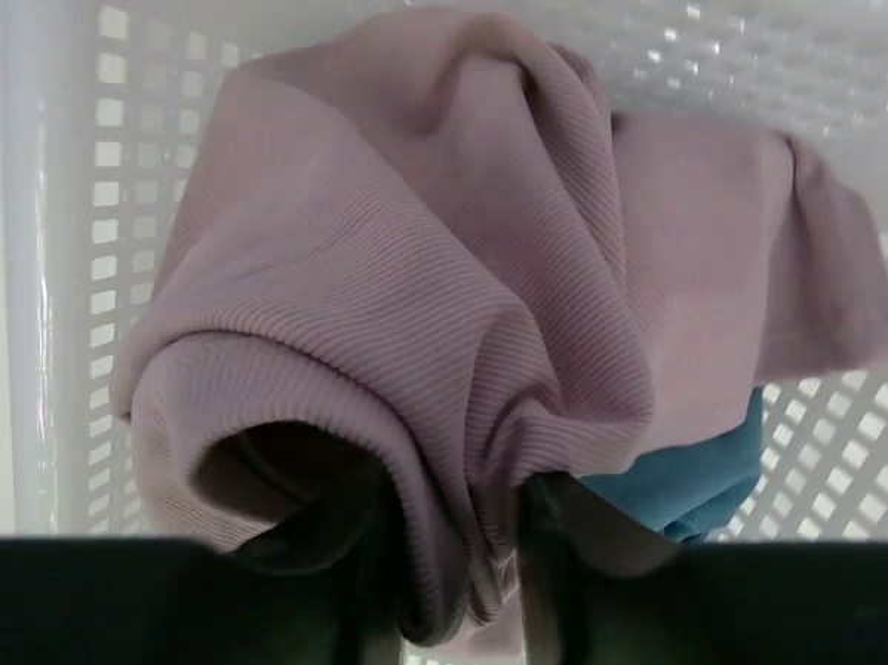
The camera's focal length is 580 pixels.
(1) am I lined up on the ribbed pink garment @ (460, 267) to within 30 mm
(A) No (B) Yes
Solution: A
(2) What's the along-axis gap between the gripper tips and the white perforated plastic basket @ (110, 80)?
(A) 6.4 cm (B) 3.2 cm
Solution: A
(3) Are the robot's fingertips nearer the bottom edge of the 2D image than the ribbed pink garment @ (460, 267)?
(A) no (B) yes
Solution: B
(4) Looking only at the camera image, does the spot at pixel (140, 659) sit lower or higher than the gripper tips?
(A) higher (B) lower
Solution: B
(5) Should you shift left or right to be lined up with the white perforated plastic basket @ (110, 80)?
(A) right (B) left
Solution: B
